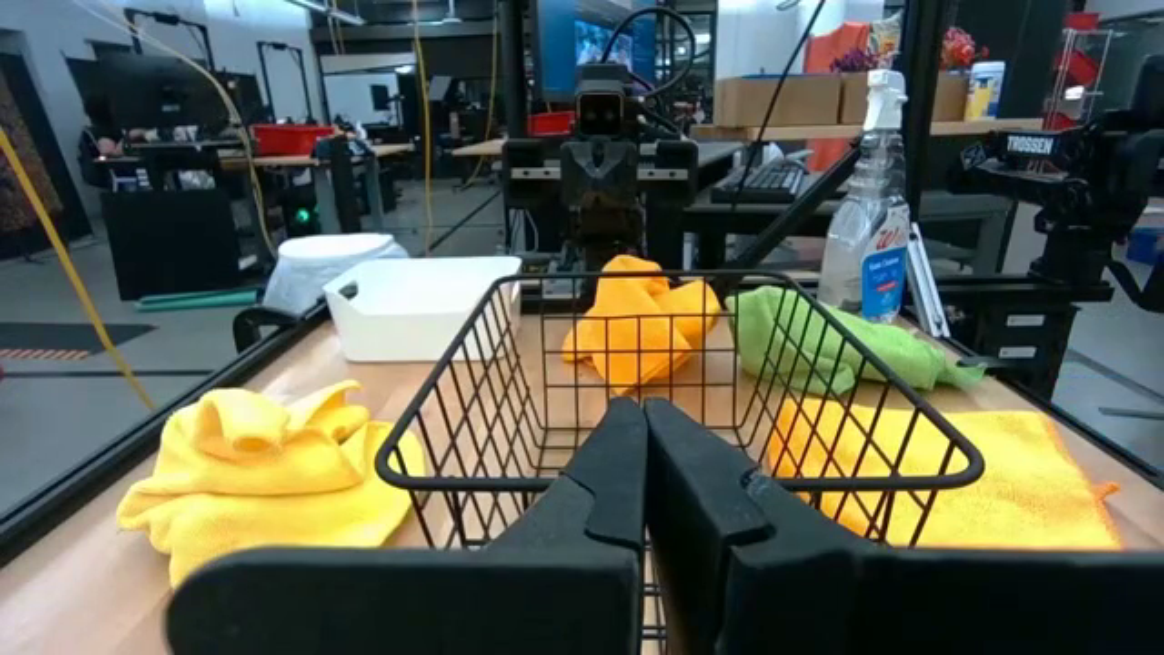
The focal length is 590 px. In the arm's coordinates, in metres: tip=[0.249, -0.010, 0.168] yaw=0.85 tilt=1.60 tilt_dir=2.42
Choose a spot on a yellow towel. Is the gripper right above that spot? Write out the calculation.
Yellow towel: pixel (264, 481)
Spot straight below the gripper: below the picture
Error right in the picture ≈ -0.204 m
Error up in the picture ≈ 0.199 m
Picture right, in the arm's axes = (cos(yaw), sin(yaw)) = (cos(0.85), sin(0.85)) = (0.660, 0.751)
Picture up, in the arm's axes = (-sin(yaw), cos(yaw)) = (-0.751, 0.660)
Move = error right × picture right + error up × picture up = -0.204 × (0.660, 0.751) + 0.199 × (-0.751, 0.660) = (-0.284, -0.022) m
Target = tip + move = (0.249, -0.010) + (-0.284, -0.022) = (-0.035, -0.032) m
Length of the move = √((-0.284)² + (-0.022)²) = 0.285 m
Lined up (within 0.02 m)? 0.285 ≥ 0.02, so no
